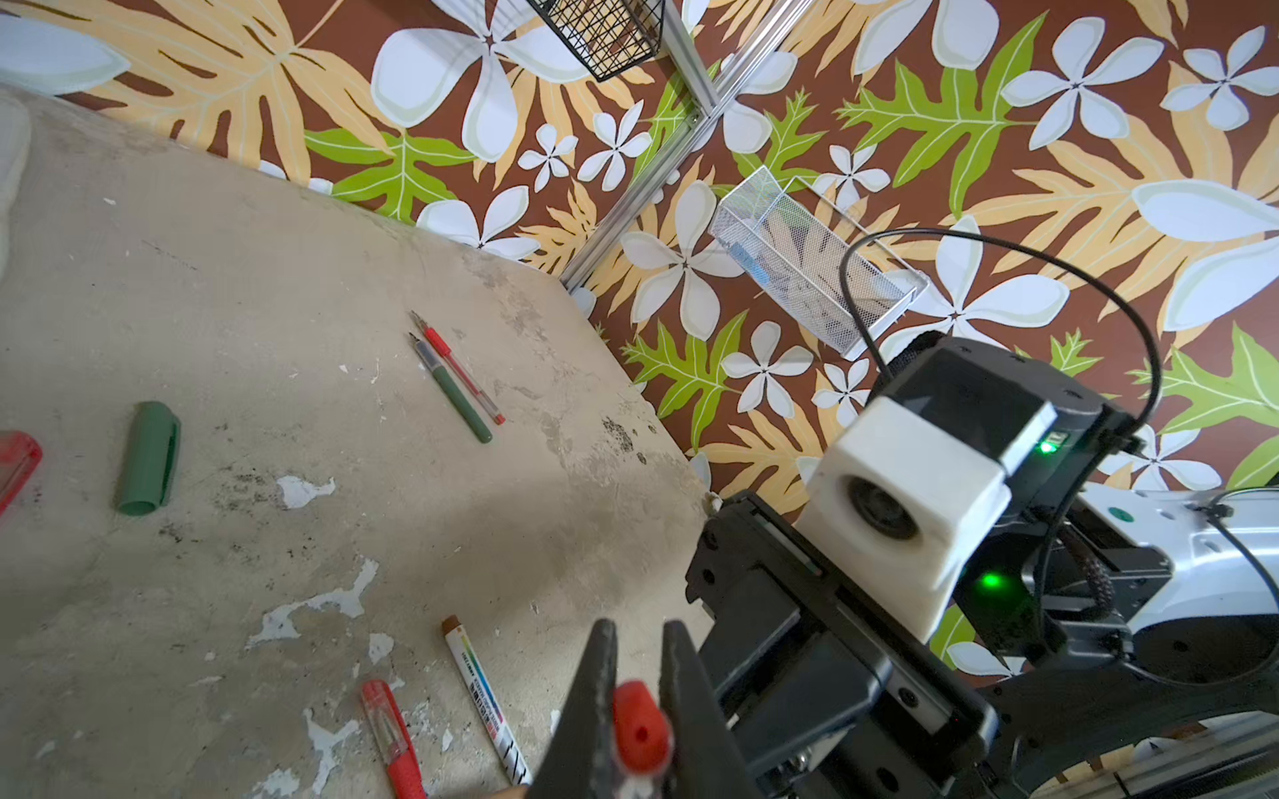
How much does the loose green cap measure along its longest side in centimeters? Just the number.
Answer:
5.6
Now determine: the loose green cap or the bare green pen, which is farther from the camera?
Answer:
bare green pen
